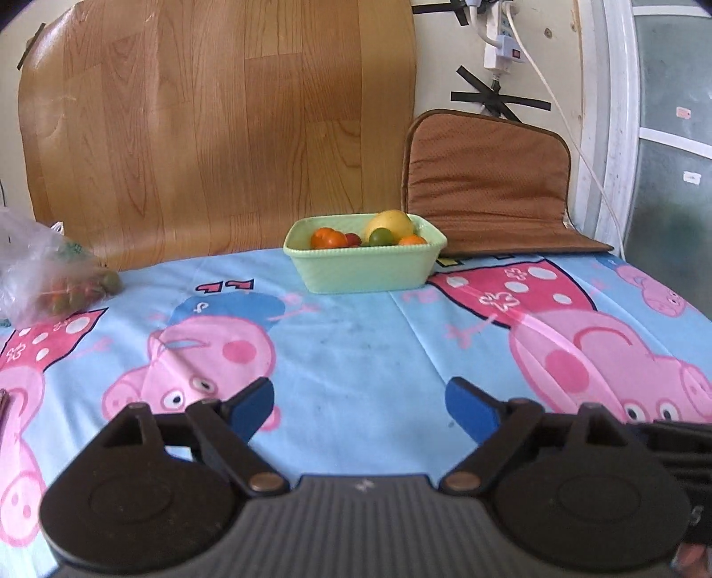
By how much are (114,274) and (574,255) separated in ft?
2.284

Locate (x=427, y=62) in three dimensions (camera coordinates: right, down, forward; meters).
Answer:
(0.108, -0.411, 0.442)

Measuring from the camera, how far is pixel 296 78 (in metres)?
0.408

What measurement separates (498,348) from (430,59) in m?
0.486

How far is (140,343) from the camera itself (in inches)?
10.53

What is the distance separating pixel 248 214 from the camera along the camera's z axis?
0.521 m

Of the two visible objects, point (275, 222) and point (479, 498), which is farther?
point (275, 222)

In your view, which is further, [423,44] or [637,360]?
[423,44]

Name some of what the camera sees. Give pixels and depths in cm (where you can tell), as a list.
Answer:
- clear plastic bag [40,267]
- pale green bowl [365,262]: 32.3 cm
- wood-grain board [214,134]: 43.2 cm
- yellow lemon [390,222]: 40.5 cm
- brown cushion [485,178]: 54.4 cm

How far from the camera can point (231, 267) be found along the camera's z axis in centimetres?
43.0

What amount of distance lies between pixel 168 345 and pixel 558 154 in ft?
2.408

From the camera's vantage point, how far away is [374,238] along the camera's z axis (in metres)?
0.386

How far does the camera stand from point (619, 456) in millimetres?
52

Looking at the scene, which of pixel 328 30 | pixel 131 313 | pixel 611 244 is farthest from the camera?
pixel 611 244

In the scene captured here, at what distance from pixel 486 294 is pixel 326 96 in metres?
0.372

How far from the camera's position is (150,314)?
317mm

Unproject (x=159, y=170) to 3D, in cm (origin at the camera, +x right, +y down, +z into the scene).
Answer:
(-33.9, -22.5, 44.3)

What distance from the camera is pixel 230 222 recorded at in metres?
0.520
